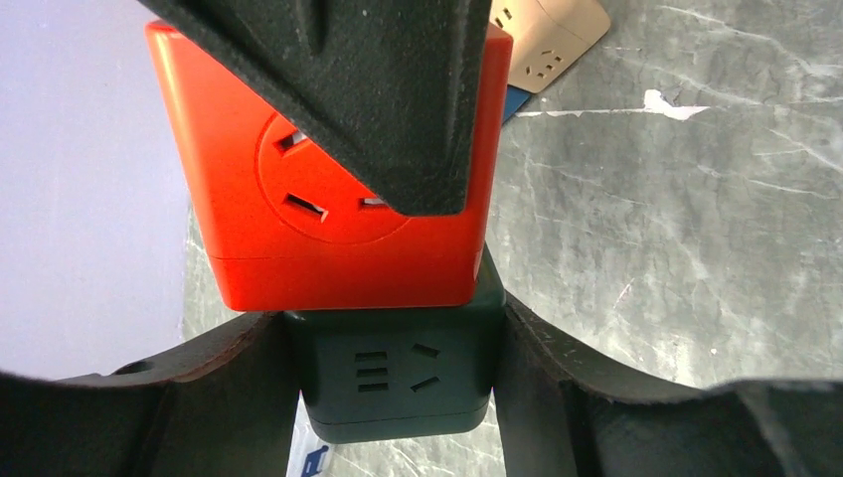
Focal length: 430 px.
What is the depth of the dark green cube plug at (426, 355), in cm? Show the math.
Physical size ≈ 5.7 cm
Opposite edges: (303, 395), (500, 332)
Size in the image = sqrt((500 - 303)^2 + (395 - 332)^2) = 207 px
Distance = focal length * physical size / size in the image = 430 * 5.7 / 207 = 11.8 cm
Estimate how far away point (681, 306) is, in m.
0.23
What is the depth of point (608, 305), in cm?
25.3
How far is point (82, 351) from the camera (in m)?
0.53
